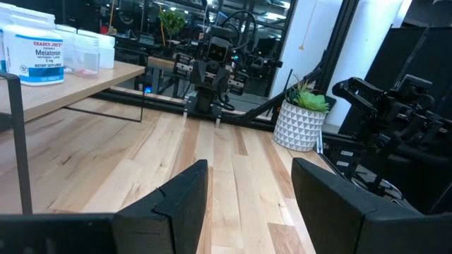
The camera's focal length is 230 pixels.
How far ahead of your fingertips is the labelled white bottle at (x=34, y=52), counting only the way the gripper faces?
17.6 centimetres more.
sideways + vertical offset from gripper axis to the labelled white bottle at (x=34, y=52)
Go 23.2 centimetres to the left and 5.0 centimetres up.
